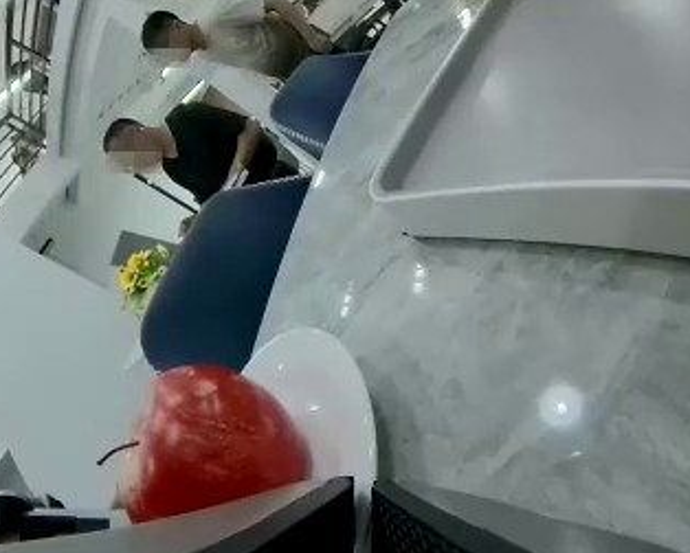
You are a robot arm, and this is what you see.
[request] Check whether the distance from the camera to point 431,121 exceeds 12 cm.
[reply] yes
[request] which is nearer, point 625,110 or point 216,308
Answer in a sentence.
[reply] It looks like point 625,110 is nearer.
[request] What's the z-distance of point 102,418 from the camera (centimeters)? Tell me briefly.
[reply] Roughly 181.6 cm from the viewpoint.
